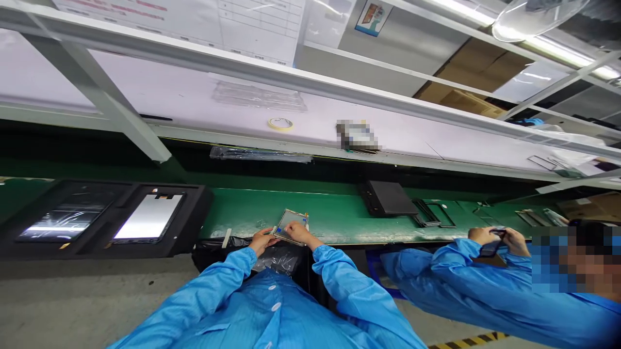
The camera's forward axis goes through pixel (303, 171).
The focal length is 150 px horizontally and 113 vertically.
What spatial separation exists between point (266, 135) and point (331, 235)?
682mm

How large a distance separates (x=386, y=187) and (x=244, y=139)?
2.782 ft

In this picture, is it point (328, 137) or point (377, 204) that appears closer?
point (328, 137)

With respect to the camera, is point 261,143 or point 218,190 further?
point 218,190

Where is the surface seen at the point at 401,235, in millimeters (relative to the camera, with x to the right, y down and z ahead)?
(557, 483, 855)

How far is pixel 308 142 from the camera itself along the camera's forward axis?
0.51 m

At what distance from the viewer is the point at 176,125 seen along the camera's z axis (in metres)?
0.43

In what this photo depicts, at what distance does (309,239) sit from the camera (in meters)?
0.50

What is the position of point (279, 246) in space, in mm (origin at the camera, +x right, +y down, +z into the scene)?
(-154, 642, 967)

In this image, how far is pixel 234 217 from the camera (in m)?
0.73

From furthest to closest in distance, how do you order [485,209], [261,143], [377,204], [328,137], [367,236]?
[485,209] → [377,204] → [367,236] → [328,137] → [261,143]

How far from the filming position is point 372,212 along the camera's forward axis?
2.959 ft

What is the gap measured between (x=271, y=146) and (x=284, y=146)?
0.04 metres

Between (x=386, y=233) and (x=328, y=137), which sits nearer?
(x=328, y=137)

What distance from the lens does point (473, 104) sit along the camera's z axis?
1.47 meters

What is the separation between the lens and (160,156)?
48.1 cm

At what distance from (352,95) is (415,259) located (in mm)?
1304

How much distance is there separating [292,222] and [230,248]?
0.31 m

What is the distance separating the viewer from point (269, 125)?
1.725 ft

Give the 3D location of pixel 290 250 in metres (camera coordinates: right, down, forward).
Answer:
(-0.081, 0.670, 0.957)

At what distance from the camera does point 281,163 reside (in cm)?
102.3

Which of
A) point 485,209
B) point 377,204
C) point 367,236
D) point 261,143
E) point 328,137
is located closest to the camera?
point 261,143

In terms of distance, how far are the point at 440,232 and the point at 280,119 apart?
50.33 inches
